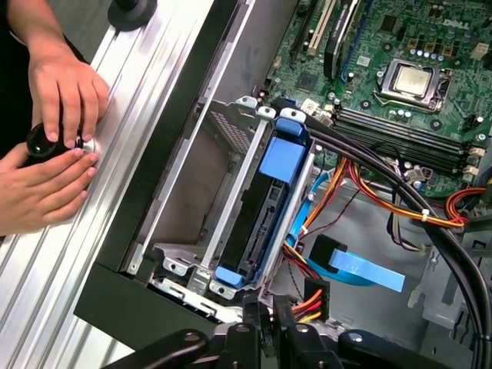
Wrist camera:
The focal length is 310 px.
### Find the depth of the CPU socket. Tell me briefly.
Close to 33.1 cm.

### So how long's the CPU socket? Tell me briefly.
Best guess, 7.4 cm.

